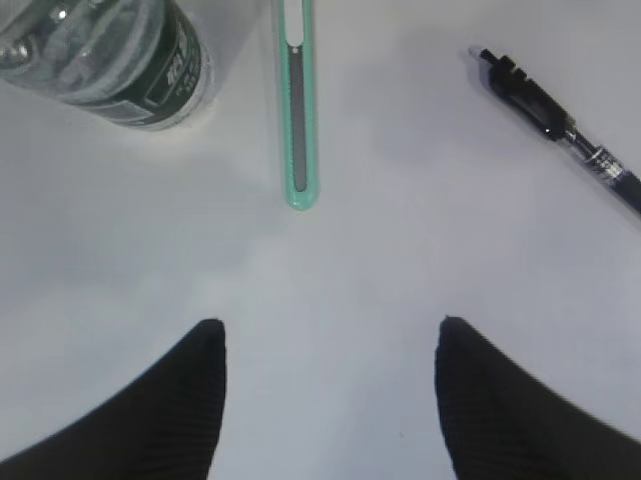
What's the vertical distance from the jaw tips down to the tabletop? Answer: roughly 13.6 cm
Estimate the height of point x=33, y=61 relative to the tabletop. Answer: roughly 12.1 cm
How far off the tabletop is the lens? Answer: roughly 25.5 cm
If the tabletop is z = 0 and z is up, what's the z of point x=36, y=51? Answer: roughly 12.4 cm
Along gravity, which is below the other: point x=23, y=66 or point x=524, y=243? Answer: point x=524, y=243
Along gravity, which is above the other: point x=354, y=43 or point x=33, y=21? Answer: point x=33, y=21
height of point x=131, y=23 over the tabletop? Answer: roughly 10.3 cm
